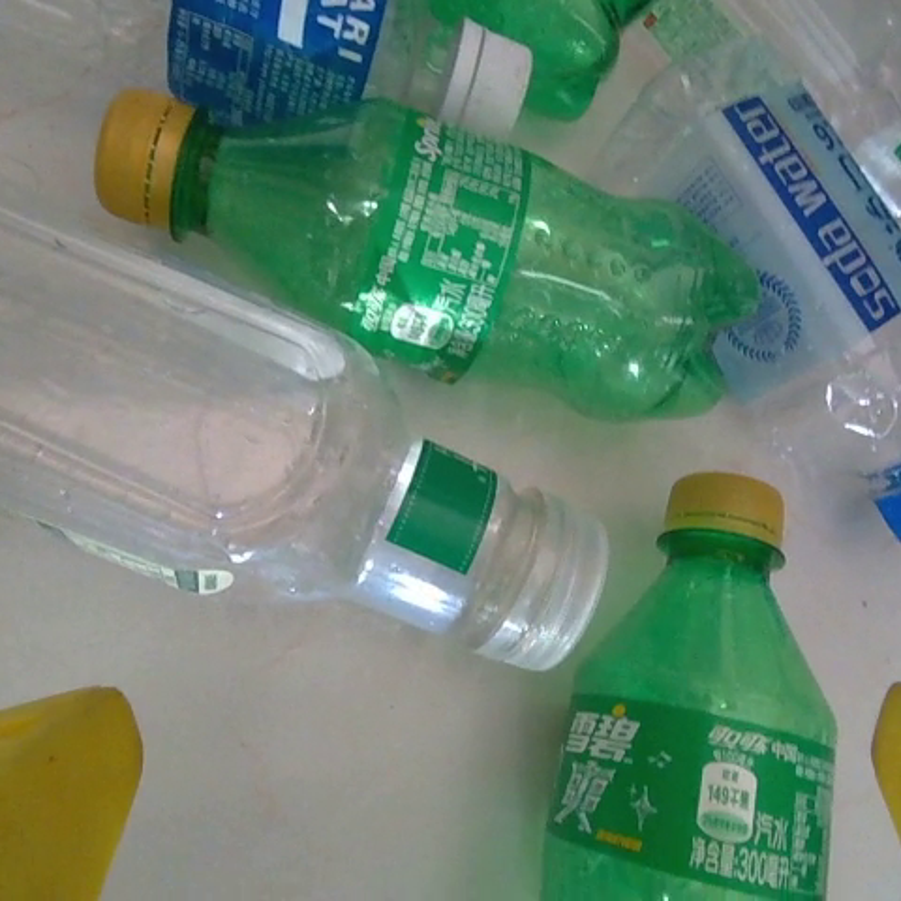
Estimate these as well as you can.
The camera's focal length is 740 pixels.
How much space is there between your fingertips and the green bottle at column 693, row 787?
Around 72 millimetres.
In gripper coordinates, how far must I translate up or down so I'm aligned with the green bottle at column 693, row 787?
Down by 51 millimetres.
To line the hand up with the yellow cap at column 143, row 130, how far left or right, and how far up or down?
Left by 79 millimetres, then up by 66 millimetres.
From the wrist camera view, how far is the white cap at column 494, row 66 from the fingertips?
Around 173 millimetres.
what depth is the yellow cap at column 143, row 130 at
Around 160 millimetres.
